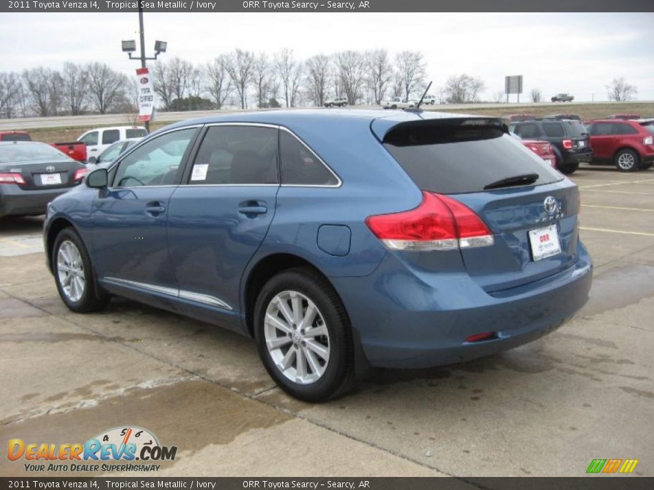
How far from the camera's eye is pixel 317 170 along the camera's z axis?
3722 mm

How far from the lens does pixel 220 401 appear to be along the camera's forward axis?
148 inches

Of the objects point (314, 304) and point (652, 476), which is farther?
point (314, 304)

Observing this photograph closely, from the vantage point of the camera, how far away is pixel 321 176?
12.1ft

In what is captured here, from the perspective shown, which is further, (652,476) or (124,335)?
(124,335)

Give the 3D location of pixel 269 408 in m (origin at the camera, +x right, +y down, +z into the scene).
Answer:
(-0.32, 0.92, 3.66)

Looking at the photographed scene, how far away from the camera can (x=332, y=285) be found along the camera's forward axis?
3.45m

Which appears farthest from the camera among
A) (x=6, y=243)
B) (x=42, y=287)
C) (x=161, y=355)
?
(x=6, y=243)

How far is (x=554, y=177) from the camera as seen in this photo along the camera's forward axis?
400cm

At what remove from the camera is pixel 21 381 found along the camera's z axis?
163 inches

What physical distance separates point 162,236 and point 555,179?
2634mm

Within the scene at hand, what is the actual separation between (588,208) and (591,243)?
389 cm

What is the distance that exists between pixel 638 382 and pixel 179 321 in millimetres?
3448

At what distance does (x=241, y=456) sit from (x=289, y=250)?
3.66ft

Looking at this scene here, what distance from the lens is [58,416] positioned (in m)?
3.61

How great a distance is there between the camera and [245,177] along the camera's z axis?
4.09m

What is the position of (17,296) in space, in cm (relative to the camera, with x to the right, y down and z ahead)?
(-301, 51, 632)

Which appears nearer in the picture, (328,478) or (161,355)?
(328,478)

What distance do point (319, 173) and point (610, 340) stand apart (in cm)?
258

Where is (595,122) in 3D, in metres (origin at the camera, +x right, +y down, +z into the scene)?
(8.80, -4.02, 21.25)

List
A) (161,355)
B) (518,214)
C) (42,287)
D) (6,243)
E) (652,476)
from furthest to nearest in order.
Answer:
1. (6,243)
2. (42,287)
3. (161,355)
4. (518,214)
5. (652,476)

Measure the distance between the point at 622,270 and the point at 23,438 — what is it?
598 centimetres

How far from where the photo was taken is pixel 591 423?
342 cm
